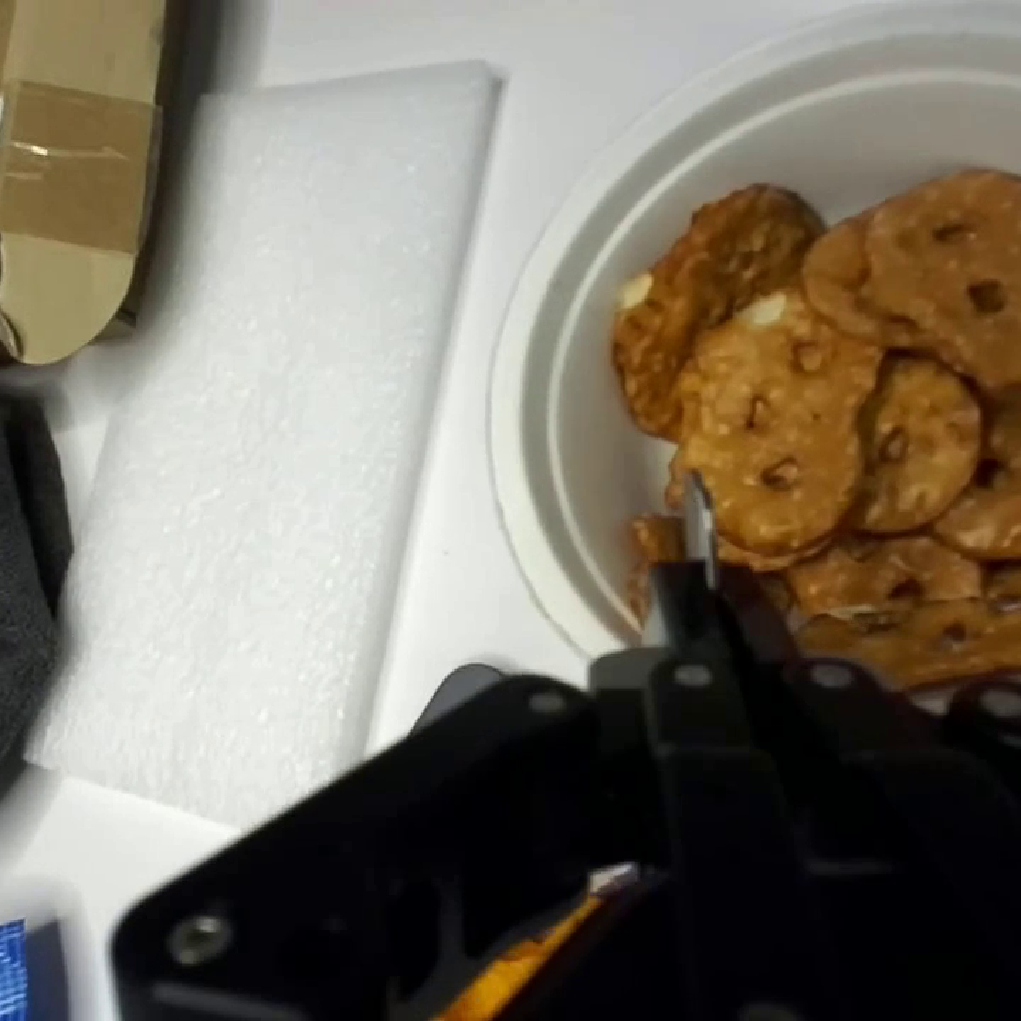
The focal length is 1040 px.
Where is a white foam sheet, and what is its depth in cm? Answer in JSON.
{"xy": [237, 558], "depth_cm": 30.5}
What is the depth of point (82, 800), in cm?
31.8
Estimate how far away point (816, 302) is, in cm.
22.4
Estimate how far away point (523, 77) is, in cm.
32.1
